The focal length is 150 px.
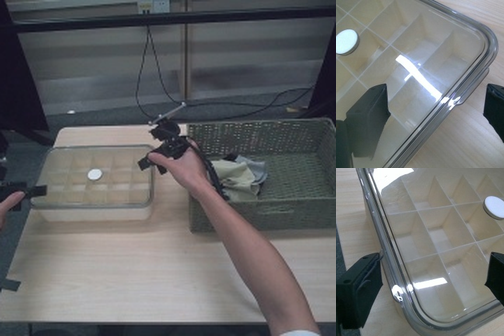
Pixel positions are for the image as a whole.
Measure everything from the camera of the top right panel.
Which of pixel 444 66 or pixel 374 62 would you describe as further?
pixel 444 66

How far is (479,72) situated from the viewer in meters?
0.129

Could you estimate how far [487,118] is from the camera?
93mm

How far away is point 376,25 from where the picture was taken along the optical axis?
0.240m

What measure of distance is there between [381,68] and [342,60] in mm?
62

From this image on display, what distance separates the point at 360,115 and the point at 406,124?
0.491ft

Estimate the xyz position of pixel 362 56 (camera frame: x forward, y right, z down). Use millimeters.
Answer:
(256, -96, -46)

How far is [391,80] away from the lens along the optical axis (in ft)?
0.792

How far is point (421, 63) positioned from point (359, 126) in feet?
0.590

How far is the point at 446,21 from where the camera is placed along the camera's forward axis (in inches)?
7.36

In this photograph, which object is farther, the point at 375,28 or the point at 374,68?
the point at 375,28

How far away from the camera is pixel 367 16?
28.0 cm

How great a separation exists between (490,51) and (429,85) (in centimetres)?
10.5

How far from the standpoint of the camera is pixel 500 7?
0.242m

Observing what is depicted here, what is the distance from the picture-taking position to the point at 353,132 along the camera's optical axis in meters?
0.069

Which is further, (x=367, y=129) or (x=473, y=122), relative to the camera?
(x=473, y=122)

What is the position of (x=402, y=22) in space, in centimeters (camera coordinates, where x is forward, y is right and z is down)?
(27.0, -3.0, -10.9)
